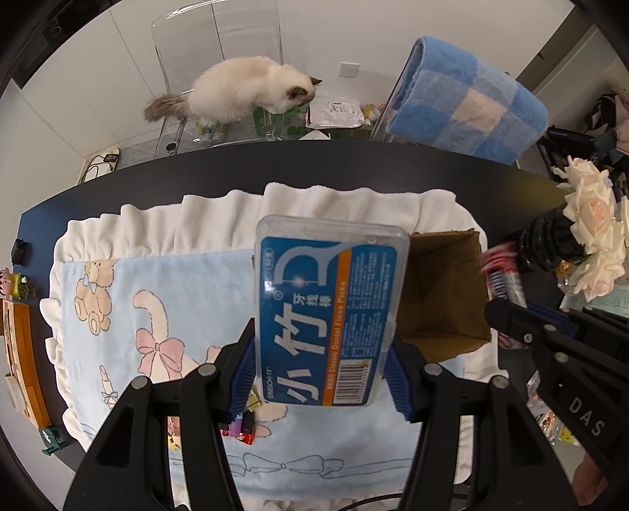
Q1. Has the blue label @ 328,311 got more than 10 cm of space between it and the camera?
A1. No

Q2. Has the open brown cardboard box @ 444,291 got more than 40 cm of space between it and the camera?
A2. No

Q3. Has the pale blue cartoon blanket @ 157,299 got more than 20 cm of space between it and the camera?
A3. Yes

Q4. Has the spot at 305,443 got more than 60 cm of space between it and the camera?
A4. No

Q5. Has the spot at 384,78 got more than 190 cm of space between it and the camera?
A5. No

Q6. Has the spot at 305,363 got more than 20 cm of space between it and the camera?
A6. No

